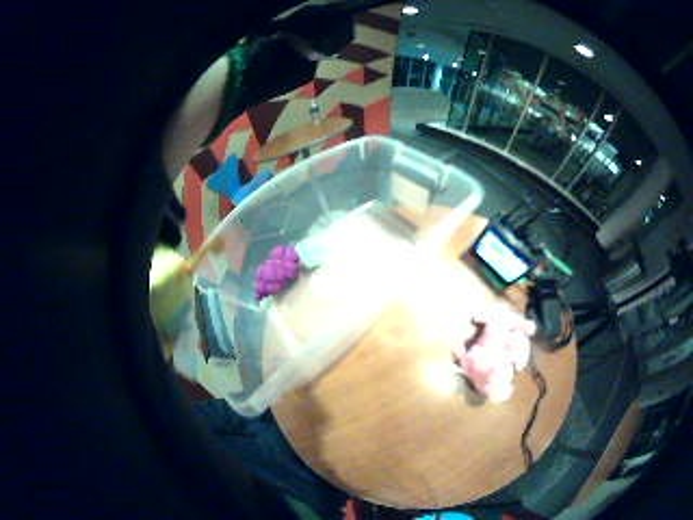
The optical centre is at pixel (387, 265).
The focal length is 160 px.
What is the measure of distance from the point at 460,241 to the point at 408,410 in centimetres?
36.7

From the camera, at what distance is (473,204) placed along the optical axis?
164 millimetres

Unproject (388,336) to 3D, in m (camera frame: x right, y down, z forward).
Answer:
(0.001, 0.130, 0.287)

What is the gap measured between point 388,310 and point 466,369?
175 mm

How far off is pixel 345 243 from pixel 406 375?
0.260 meters

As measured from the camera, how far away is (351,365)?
0.266 m

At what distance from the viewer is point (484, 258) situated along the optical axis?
0.965 ft

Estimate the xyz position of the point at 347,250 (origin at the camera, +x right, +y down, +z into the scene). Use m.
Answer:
(-0.070, -0.028, 0.282)

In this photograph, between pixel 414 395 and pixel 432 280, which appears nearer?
pixel 414 395

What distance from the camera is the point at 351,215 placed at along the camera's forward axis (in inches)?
12.50

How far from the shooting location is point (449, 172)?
0.193 metres

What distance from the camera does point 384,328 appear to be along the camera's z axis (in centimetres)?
29.5

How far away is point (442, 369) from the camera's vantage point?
0.255 metres

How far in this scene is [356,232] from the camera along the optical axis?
11.74 inches

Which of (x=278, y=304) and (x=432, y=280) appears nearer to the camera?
(x=278, y=304)

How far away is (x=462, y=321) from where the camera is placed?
0.947 ft

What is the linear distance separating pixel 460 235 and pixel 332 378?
412 mm

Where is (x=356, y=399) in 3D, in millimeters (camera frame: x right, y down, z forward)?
(-57, 239, 235)

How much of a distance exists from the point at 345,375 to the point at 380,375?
63 millimetres

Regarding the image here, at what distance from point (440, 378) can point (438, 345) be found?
61 mm
